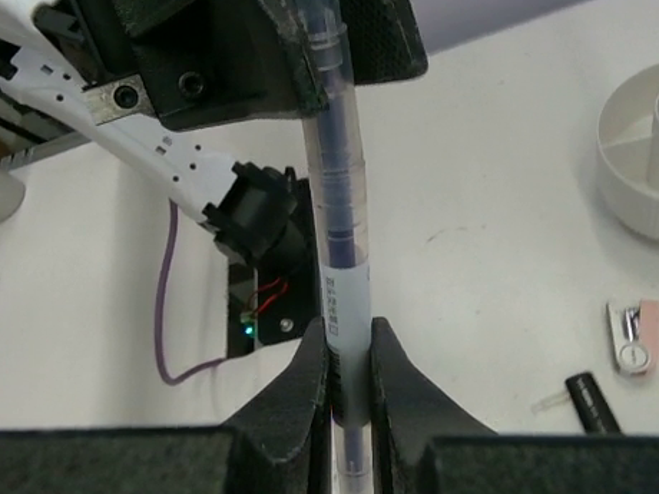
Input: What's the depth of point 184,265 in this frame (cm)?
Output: Its depth is about 70.1 cm.
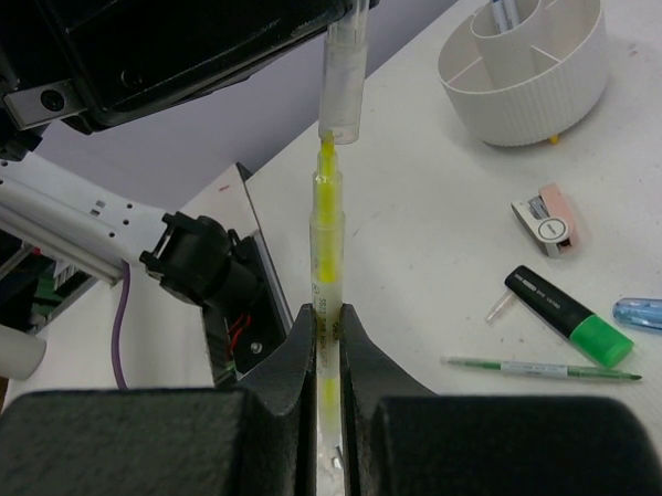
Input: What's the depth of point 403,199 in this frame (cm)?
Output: Its depth is about 50.6 cm.
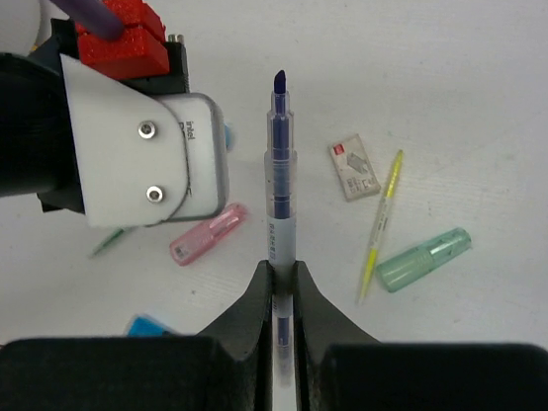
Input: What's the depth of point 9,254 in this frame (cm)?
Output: Its depth is about 44.9 cm.
